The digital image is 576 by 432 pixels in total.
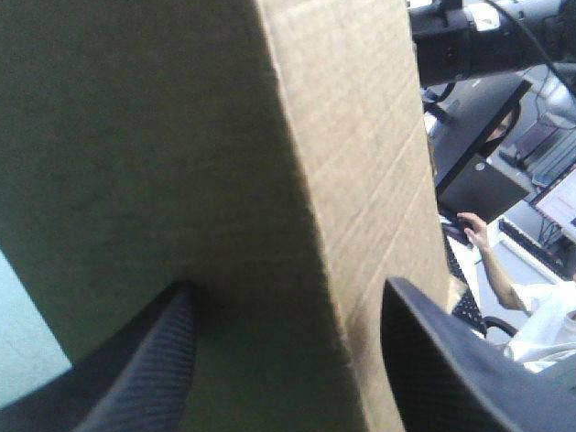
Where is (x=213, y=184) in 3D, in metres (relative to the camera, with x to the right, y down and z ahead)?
(-0.017, -0.007, 0.102)

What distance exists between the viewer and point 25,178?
0.120m

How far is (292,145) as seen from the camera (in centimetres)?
9.3

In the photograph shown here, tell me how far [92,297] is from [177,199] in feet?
0.156

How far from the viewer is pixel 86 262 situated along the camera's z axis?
0.416ft

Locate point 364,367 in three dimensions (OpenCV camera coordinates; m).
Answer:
(0.020, 0.039, 0.121)

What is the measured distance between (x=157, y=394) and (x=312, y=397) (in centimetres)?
4.6

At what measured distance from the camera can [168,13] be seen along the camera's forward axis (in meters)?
0.089

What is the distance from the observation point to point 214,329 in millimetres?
122

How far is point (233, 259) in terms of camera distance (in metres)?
0.110

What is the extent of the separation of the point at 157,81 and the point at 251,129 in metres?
0.023

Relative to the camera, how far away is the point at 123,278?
125 mm

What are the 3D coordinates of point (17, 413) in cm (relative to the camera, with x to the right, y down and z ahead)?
(-3.8, 2.8, 6.6)

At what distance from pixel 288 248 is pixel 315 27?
0.054 meters

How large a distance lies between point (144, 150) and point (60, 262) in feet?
0.162

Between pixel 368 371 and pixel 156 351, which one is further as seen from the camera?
pixel 368 371

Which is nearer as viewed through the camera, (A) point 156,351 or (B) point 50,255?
(A) point 156,351

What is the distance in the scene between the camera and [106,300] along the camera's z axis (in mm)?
131

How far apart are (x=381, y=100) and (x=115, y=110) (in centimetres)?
9.1

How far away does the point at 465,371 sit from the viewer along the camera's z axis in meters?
0.076
